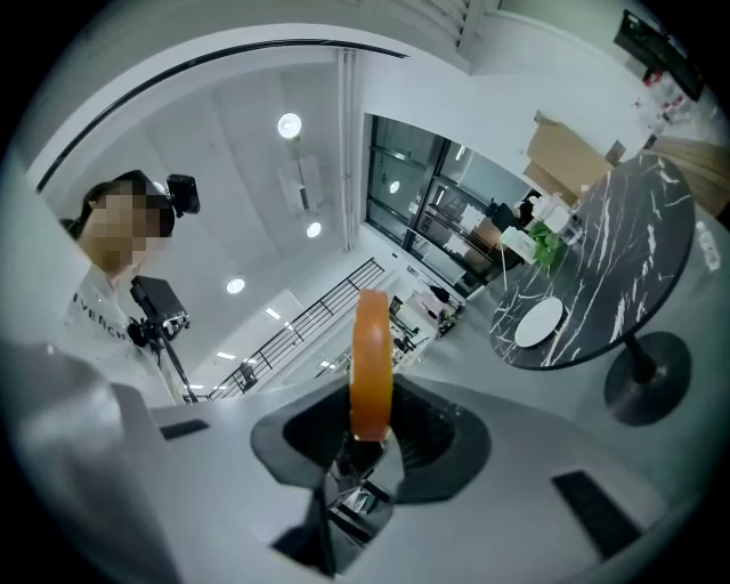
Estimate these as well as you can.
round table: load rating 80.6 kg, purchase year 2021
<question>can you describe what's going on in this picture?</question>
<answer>it's a tilted fisheye view of a bright indoor space with white walls, ceiling lights and a black railing. a gripper in the foreground is holding something orange, and a person with blurred-out features stands on the left near some camera-like gear. on the right there's a round table with a few things on it.</answer>
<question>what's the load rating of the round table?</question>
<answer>80.6 kg</answer>
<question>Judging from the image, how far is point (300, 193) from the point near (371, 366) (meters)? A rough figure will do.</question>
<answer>about 4.6 meters</answer>
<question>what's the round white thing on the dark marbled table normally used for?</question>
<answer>it looks like a plate, which is normally used for serving or holding food.</answer>
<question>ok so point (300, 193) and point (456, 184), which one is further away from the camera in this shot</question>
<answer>point (300, 193)</answer>
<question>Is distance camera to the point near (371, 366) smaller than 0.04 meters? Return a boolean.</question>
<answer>false</answer>
